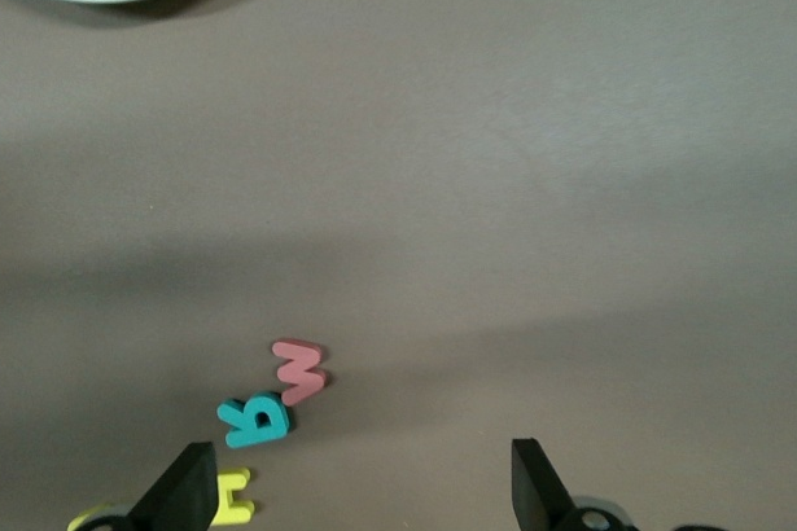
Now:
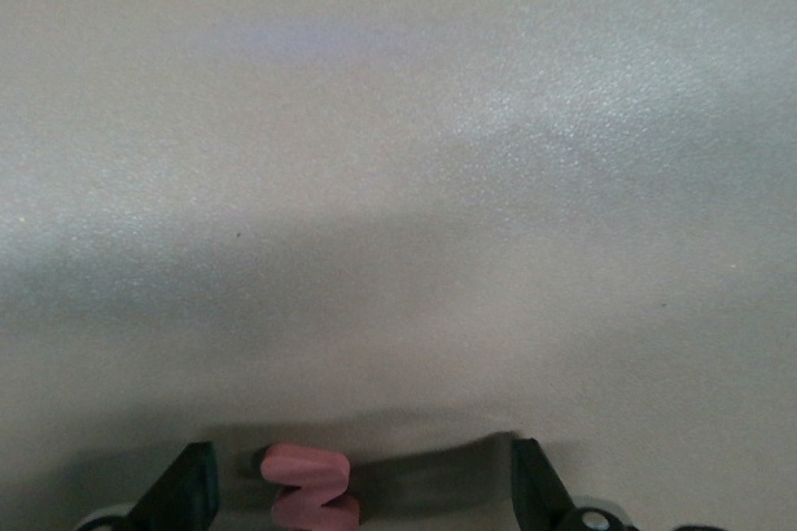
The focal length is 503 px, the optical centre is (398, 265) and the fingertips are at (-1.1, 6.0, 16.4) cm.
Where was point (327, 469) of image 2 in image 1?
[308, 352]
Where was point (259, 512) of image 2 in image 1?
[269, 376]
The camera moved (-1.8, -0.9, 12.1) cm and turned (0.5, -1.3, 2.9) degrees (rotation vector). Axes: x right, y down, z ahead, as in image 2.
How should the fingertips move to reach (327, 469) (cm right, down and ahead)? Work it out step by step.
In image 1: (308, 352)
Lens distortion: small
Without the rotation = (308, 352) rotated by (-0.5, 1.3, -2.9) degrees = (324, 360)
Disparity in y = 360 − 469 = -109 px
Pixels from centre = 360 − 265 = 95 px
Depth = (focal length × move down − pixels from centre × move ahead) ÷ disparity = (503 × (-0.9) − 95 × 12.1) ÷ (-109) = (-452.7 − 1149.5) ÷ (-109) = -1602.2 ÷ (-109) = 14.7 cm
Right of the camera = (x − centre x) × depth ÷ focal length = (327 − 398) × 14.7 ÷ 503 = -2.1 cm
Down from the camera = (y − centre y) × depth ÷ focal length = (469 − 265) × 14.7 ÷ 503 = 6.0 cm
From the fingertips = (right, down, depth) − fingertips = (-2.1, 6.0, 14.7) − (-1.1, 6.0, 16.4) = (-1.0, 0.0, -1.7) cm
Between the fingers? yes
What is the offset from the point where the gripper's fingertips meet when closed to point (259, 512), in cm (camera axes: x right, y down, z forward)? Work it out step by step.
In image 1: (269, 376)
Lens distortion: small
Without the rotation = (269, 376) rotated by (-0.5, 1.3, -2.9) degrees = (287, 386)
Disparity in y = 386 − 512 = -126 px
Pixels from centre = 386 − 265 = 121 px
Depth = (focal length × move down − pixels from centre × move ahead) ÷ disparity = (503 × (-0.9) − 121 × 12.1) ÷ (-126) = (-452.7 − 1464.1) ÷ (-126) = -1916.8 ÷ (-126) = 15.2 cm
Right of the camera = (x − centre x) × depth ÷ focal length = (259 − 398) × 15.2 ÷ 503 = -4.2 cm
Down from the camera = (y − centre y) × depth ÷ focal length = (512 − 265) × 15.2 ÷ 503 = 7.5 cm
From the fingertips = (right, down, depth) − fingertips = (-4.2, 7.5, 15.2) − (-1.1, 6.0, 16.4) = (-3.1, 1.5, -1.2) cm
Between the fingers? maybe
